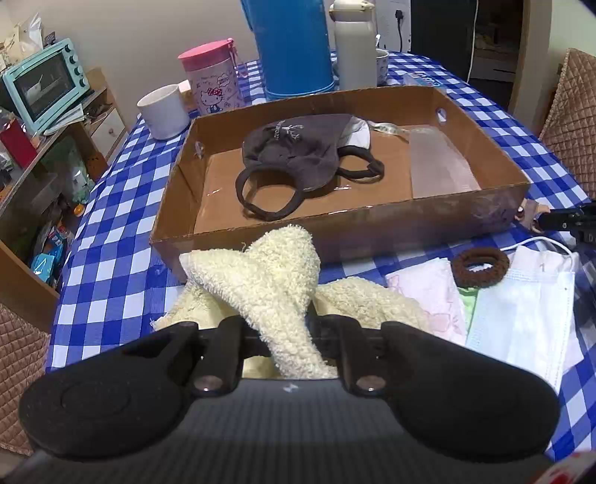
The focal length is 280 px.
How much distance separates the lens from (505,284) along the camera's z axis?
181mm

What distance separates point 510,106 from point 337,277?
89.19 inches

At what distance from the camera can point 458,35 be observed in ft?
2.152

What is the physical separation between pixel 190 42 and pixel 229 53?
0.762m

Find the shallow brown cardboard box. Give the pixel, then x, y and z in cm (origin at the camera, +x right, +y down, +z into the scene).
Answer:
(335,231), at (3.3, -0.3, 20.1)

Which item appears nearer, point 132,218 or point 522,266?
point 522,266

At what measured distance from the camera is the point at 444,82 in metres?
0.477

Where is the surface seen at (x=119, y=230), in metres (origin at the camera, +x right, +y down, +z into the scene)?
(-0.223, -0.008, 0.315)

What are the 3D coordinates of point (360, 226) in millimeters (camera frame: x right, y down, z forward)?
(52, -7, 201)

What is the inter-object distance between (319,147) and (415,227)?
0.475ft

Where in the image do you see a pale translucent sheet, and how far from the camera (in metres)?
[440, 164], 0.265 metres

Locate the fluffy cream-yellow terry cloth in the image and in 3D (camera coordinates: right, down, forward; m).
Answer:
[276, 276], at (-0.006, 0.018, 0.121)

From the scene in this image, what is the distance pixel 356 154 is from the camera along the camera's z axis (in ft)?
1.062

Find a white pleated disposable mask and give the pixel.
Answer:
[529, 317]

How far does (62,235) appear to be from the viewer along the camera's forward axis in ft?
2.395

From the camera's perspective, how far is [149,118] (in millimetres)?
408

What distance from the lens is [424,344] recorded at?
0.073 m

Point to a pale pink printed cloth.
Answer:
(428, 290)

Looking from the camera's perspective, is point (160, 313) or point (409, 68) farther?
point (409, 68)

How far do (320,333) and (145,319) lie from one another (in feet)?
0.659

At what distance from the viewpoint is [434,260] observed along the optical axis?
19.3cm

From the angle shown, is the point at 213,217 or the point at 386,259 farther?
the point at 213,217
